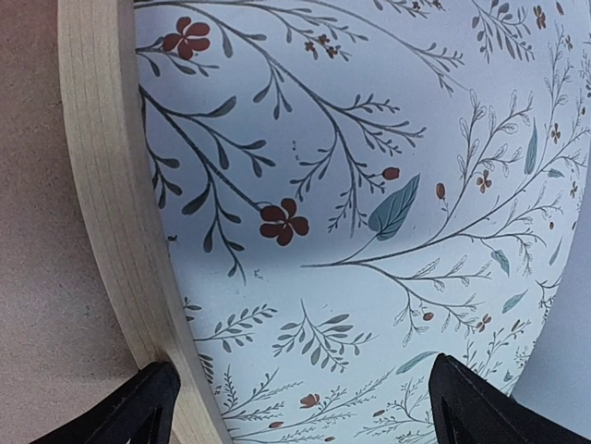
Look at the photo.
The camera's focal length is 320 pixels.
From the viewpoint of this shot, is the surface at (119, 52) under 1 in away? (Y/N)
N

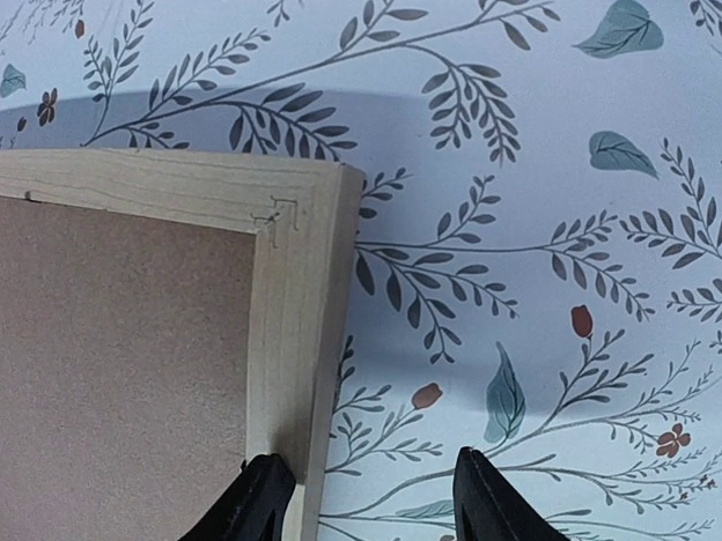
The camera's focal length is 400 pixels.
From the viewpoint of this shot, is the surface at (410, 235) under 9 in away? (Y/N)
Y

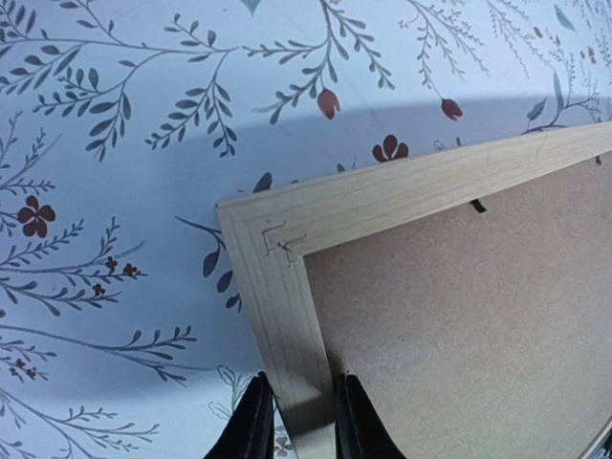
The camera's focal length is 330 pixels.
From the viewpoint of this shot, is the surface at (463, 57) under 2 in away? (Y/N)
N

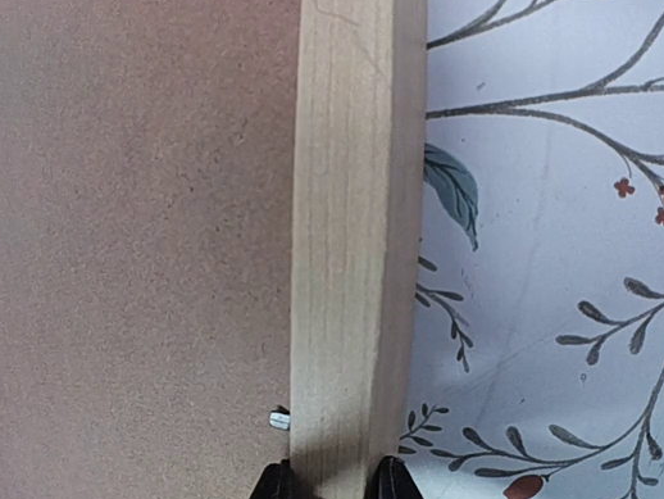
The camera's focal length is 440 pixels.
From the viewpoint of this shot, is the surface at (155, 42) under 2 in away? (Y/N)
N

